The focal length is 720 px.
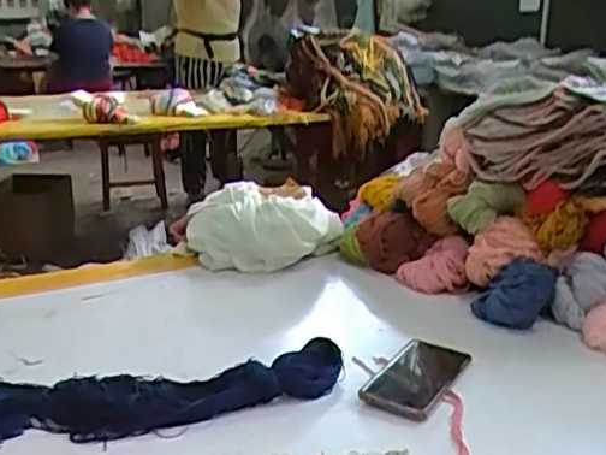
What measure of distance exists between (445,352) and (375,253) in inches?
11.61

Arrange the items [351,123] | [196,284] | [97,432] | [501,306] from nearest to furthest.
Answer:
[97,432], [501,306], [196,284], [351,123]

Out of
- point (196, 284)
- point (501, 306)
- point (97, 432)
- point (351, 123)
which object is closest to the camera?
point (97, 432)

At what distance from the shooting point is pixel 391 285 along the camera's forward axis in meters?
1.109

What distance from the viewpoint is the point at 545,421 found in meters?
0.730

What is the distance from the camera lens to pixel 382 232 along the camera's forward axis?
1.136m

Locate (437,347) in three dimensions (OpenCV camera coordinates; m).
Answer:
(0.162, 0.145, 0.890)

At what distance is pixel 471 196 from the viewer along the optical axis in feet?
3.502

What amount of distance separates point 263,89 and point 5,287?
6.505 ft

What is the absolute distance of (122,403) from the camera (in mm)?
711

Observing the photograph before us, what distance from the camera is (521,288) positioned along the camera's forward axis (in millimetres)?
947

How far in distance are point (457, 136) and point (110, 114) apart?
149.2 centimetres

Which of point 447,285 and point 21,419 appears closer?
point 21,419

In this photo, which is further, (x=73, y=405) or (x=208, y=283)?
(x=208, y=283)

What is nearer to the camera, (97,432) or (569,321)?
(97,432)

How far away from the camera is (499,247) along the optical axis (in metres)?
1.031

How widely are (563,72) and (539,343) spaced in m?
0.428

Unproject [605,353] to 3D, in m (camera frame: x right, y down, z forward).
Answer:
(0.368, 0.153, 0.906)

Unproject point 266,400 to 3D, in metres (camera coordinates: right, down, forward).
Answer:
(-0.038, 0.179, 0.752)

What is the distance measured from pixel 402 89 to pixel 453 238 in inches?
74.08

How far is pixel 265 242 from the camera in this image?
1.147 metres

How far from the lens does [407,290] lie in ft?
3.553

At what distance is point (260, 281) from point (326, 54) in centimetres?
191.8
